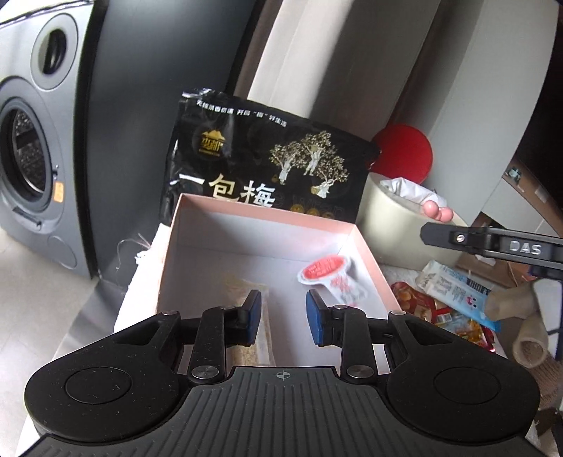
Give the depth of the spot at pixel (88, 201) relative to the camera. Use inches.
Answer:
Depth: 21.8 in.
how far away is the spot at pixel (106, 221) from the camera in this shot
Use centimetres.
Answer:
58.7 cm from the camera.
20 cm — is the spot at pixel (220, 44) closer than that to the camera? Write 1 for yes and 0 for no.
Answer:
0
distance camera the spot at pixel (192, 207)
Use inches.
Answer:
9.7 in, roughly.
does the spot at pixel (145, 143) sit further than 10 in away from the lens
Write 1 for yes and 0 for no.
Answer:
1
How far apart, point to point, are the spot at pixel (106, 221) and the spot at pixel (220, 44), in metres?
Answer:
roughly 0.521 m
